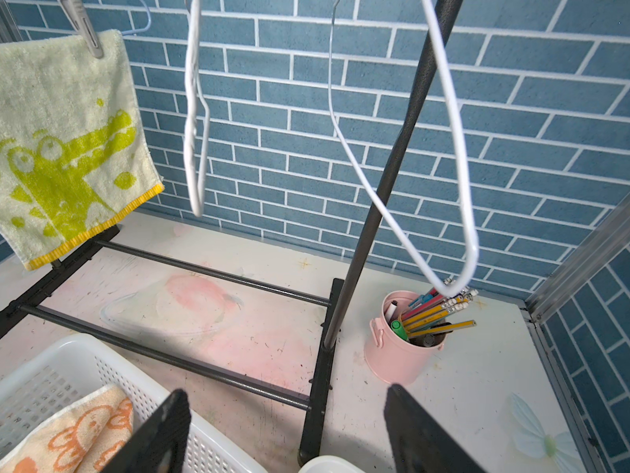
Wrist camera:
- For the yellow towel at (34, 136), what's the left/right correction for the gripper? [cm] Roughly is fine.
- Left by 33 cm.
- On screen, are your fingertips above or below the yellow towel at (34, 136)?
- Below.
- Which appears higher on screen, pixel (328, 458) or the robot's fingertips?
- The robot's fingertips.
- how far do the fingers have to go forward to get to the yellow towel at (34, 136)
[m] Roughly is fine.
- 0.30 m.
